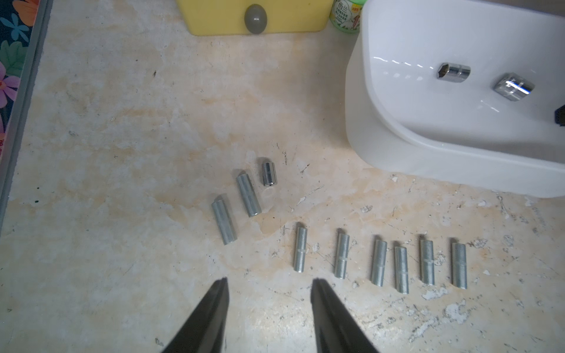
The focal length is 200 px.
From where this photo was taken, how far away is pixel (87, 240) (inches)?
9.3 inches
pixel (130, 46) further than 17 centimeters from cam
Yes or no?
Yes
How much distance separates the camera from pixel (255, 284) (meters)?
0.228 meters
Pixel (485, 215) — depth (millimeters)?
245 millimeters
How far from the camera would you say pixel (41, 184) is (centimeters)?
24.7 centimeters
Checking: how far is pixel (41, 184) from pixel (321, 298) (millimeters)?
355 millimeters
